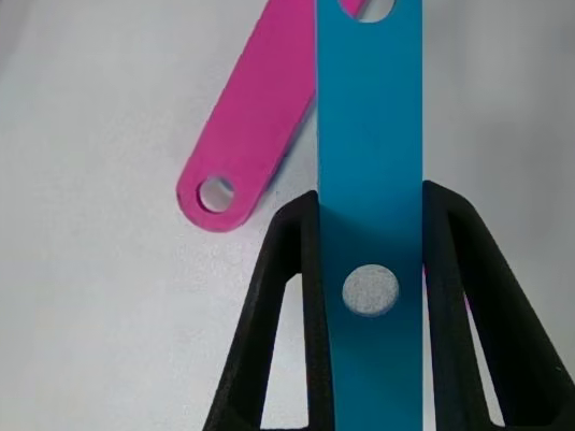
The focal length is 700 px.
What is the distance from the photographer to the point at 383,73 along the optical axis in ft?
0.387

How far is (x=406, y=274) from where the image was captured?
12.1 cm

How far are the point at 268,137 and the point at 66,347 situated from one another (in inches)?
3.28

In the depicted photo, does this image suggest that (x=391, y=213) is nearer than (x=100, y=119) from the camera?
Yes

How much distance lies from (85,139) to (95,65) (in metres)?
0.019

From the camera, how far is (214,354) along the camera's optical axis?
190mm

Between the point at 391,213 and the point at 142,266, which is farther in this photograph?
the point at 142,266

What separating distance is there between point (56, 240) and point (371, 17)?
0.102 metres

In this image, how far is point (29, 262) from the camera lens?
194mm

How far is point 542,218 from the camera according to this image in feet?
0.572

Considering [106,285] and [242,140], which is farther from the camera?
[106,285]

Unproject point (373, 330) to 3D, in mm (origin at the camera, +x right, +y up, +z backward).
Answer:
(15, -20, -122)

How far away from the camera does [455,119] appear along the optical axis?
0.574 ft

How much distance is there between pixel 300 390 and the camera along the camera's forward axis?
18.7 centimetres

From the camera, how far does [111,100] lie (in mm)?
187

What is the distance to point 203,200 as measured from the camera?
0.184 meters

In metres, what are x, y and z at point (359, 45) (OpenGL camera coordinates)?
(0.012, 0.028, -0.118)

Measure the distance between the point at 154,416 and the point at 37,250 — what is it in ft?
0.183

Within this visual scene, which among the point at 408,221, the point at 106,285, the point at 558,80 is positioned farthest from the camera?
the point at 106,285

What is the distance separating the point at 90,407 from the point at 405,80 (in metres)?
0.133

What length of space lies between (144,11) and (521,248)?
0.114 metres

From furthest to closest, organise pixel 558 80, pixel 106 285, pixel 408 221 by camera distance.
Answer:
pixel 106 285 → pixel 558 80 → pixel 408 221

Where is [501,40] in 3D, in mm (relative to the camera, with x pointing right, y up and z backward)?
(53, 43, -172)
